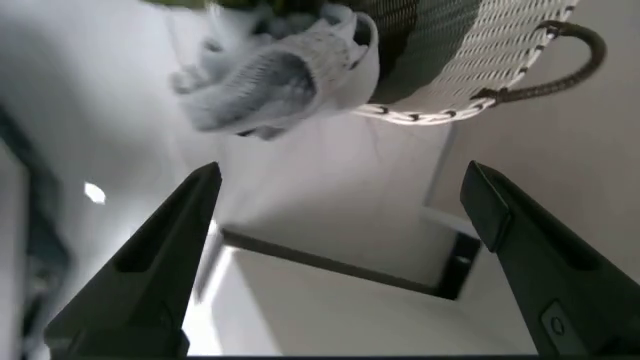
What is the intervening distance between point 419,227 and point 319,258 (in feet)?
1.16

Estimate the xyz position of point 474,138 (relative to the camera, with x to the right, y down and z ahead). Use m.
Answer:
(0.438, -0.116, 0.895)

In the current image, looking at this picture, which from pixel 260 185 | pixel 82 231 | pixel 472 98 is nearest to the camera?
pixel 472 98

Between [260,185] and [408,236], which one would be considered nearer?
[260,185]

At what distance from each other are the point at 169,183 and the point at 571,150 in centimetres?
87.2

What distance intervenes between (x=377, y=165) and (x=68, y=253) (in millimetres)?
723

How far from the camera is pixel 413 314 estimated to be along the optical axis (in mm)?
743

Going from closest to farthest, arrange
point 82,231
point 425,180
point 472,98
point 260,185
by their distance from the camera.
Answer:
point 472,98 < point 82,231 < point 260,185 < point 425,180

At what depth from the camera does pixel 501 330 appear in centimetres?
85.1

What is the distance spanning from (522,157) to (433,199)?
0.26 metres

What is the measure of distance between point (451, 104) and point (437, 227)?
29.25 inches

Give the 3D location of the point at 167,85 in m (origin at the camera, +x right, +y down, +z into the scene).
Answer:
(-0.290, -0.183, 0.621)

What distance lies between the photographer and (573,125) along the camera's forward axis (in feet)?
2.35

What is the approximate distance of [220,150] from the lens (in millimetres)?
692

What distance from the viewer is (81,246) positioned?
613 millimetres

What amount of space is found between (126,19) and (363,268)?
2.680 feet

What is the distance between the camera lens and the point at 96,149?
590 mm

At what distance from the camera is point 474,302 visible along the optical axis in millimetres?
935

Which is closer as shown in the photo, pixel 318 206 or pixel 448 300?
pixel 318 206

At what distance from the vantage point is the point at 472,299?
3.095ft

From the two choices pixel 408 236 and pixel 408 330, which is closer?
pixel 408 330

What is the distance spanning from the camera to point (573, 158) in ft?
2.30

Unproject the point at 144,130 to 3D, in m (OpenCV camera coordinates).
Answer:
(-0.334, -0.096, 0.619)
